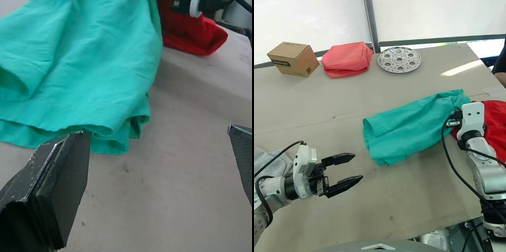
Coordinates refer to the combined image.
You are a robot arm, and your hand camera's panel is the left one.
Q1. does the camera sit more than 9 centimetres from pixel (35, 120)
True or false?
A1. True.

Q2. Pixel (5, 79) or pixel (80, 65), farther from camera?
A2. Pixel (80, 65).

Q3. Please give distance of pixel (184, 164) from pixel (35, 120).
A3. Roughly 13.5 centimetres.

